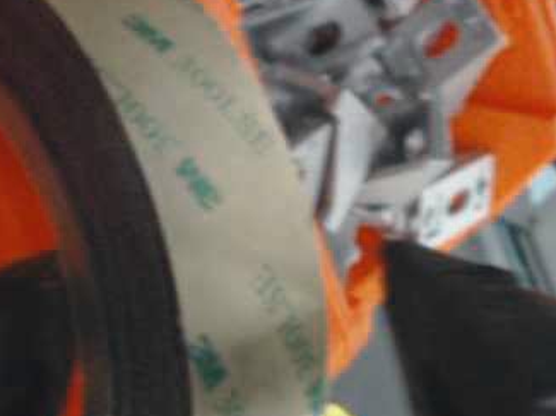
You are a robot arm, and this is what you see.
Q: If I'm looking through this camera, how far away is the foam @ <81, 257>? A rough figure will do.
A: 5 inches from the camera.
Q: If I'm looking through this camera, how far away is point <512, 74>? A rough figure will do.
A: 11 inches from the camera.
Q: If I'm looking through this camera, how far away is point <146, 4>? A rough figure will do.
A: 6 inches from the camera.
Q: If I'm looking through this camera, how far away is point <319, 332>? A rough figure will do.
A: 6 inches from the camera.
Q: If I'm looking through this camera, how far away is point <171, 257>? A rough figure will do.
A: 5 inches from the camera.
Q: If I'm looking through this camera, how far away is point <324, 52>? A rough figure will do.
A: 11 inches from the camera.
